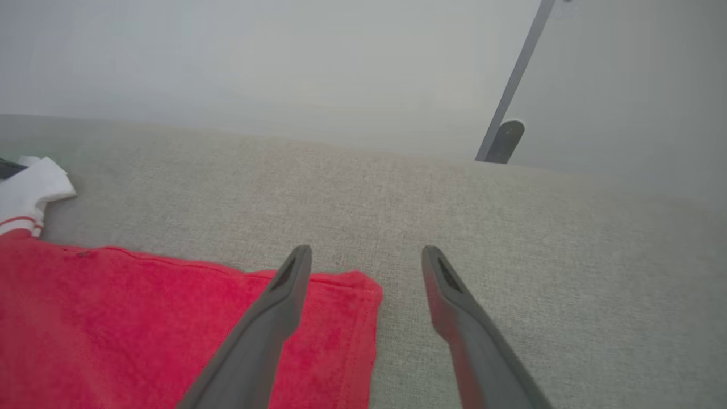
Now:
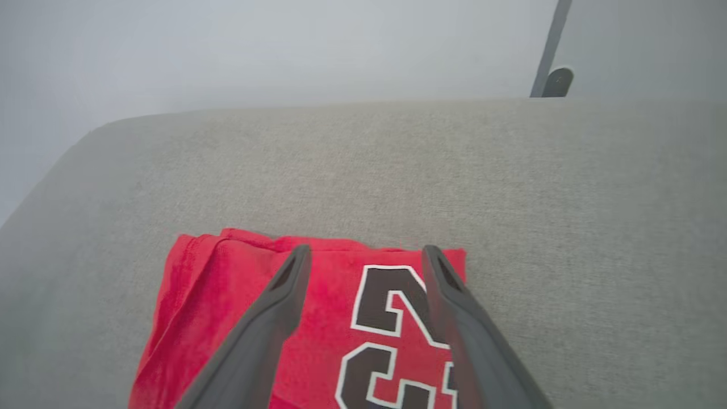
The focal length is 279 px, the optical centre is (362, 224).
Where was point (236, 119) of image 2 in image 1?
[110, 144]
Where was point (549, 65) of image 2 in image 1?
[502, 116]
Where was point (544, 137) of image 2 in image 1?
[499, 231]
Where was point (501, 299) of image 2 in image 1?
out of view
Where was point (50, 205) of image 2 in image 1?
out of view
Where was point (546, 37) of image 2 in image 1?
[502, 91]
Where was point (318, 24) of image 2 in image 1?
[243, 33]
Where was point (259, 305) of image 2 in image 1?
on the gripper
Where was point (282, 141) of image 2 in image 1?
[159, 190]
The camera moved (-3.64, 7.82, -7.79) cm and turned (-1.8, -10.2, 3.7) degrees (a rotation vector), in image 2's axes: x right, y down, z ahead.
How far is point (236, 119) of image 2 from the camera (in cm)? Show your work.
Same point in image 1: (110, 144)
Lens distortion: too large to triangulate
Depth: about 42.3 cm
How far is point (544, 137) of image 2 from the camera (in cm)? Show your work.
Same point in image 1: (499, 231)
Lens distortion: small
With the camera's turn undone = (499, 231) rotated by (1.8, 10.2, -3.7) degrees = (567, 211)
Disparity in y = 211 - 137 = 74 px
Pixels from centre = 211 - 224 = -13 px
Depth = (focal length * move down - pixels from centre * move ahead) / disparity = (279 * 7.82 - (-13) * (-7.79)) / 74 = (2181.78 - 101.27) / 74 = 2080.51 / 74 = 28.1 cm
